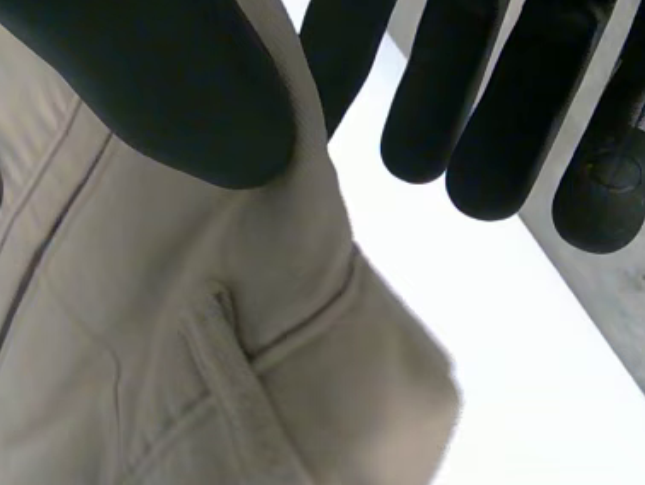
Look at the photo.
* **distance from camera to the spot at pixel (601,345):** 71 cm
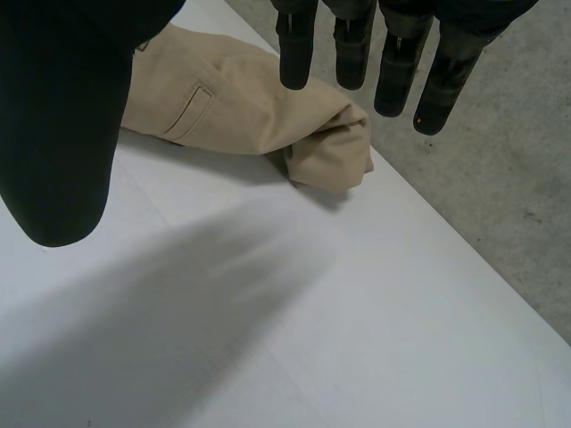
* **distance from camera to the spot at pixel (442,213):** 66 cm
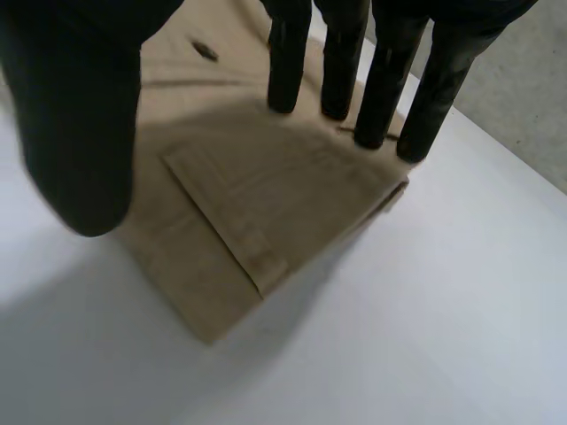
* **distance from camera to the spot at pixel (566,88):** 51 cm
